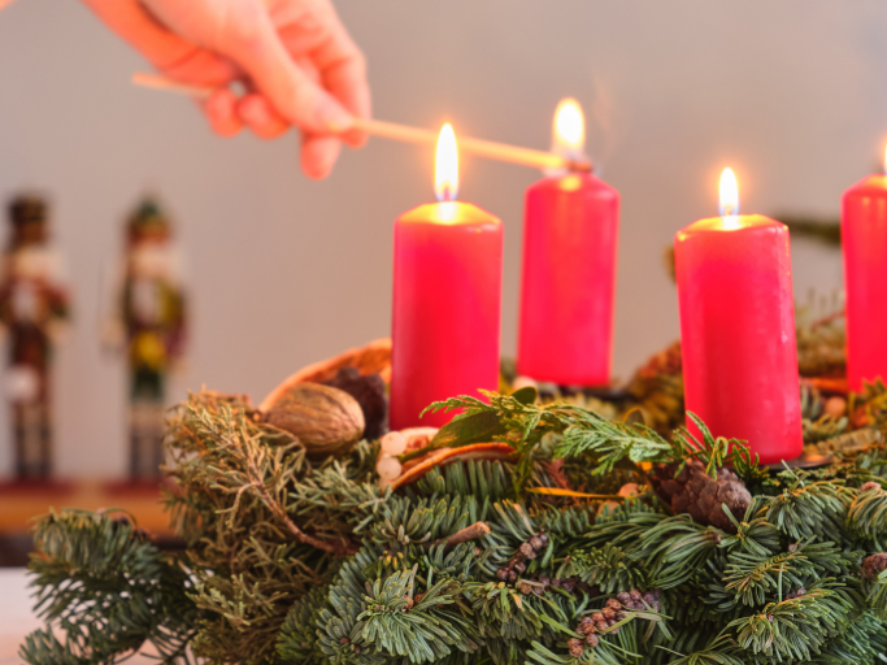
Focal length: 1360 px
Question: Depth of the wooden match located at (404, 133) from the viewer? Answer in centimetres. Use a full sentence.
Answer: Relative to the camera, the wooden match located at (404, 133) sits at a depth of 62.7cm.

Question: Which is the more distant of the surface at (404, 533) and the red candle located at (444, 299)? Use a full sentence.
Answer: Comparing how far the surface at (404, 533) and the red candle located at (444, 299) are from the camera, the farther is the red candle located at (444, 299).

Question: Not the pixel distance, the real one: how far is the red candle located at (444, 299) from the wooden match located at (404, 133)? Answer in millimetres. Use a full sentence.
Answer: The direct distance between the red candle located at (444, 299) and the wooden match located at (404, 133) works out to 120mm.

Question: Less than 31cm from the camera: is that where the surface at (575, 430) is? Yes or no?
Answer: no

